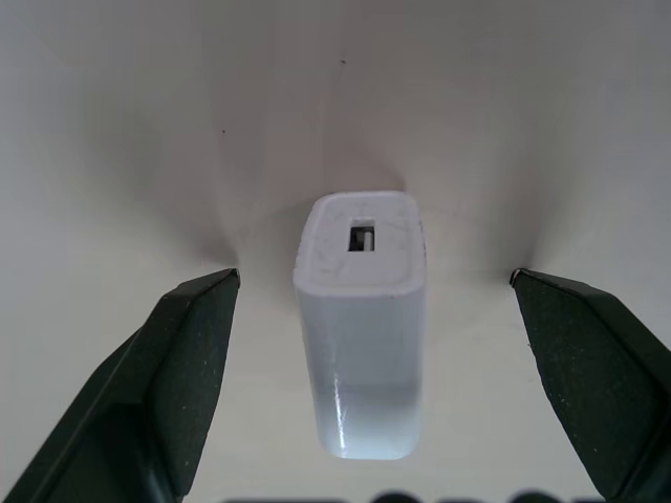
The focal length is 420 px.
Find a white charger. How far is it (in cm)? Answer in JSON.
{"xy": [361, 313], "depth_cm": 7.4}
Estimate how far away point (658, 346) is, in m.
0.064
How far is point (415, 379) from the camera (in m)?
0.084
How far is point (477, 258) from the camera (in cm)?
10.5
